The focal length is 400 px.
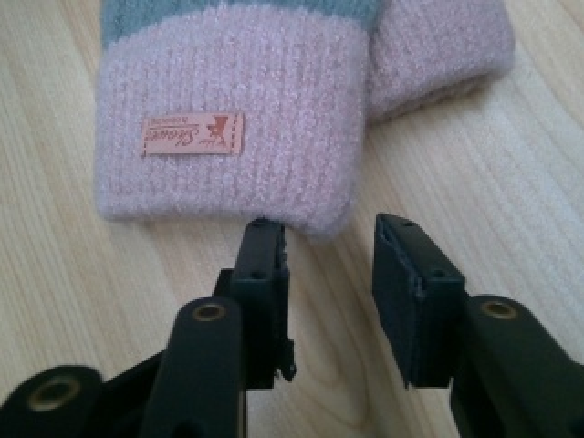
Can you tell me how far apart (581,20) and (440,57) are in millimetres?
52

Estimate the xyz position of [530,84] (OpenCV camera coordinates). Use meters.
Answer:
(0.070, -0.040, 0.116)

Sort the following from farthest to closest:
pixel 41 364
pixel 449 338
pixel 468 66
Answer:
pixel 41 364, pixel 468 66, pixel 449 338

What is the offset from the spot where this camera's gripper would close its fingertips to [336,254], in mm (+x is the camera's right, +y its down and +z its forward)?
(4, 4, 5)

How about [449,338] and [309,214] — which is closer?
[449,338]

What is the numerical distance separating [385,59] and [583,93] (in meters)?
0.06

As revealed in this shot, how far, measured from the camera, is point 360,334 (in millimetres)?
113

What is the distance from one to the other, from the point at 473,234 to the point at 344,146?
1.79 inches

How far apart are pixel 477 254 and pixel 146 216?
0.10 metres

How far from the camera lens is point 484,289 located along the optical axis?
0.11m

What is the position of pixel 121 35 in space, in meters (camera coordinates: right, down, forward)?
(-0.052, -0.056, 0.121)

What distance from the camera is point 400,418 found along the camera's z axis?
10.9 centimetres

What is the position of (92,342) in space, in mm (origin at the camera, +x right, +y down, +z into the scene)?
(-64, 39, 126)

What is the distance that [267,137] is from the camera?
0.11 m

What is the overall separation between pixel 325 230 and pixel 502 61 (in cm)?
6.6

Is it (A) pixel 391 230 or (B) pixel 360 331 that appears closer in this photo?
(A) pixel 391 230

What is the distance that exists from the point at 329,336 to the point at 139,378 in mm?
63

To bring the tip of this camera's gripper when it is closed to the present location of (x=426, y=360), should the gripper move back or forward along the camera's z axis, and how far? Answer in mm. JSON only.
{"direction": "back", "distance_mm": 40}

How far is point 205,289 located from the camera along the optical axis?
12.3 cm

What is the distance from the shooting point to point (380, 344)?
0.369ft

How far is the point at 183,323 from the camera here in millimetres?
66

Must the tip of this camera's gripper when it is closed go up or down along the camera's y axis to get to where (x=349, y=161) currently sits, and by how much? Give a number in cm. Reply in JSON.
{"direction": "up", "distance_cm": 2.2}

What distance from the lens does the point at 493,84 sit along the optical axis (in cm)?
11.7

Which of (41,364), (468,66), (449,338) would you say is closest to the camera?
(449,338)

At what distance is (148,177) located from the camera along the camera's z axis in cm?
11.6

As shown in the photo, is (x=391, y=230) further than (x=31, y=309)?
No

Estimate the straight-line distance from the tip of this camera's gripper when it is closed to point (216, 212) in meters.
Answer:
0.03
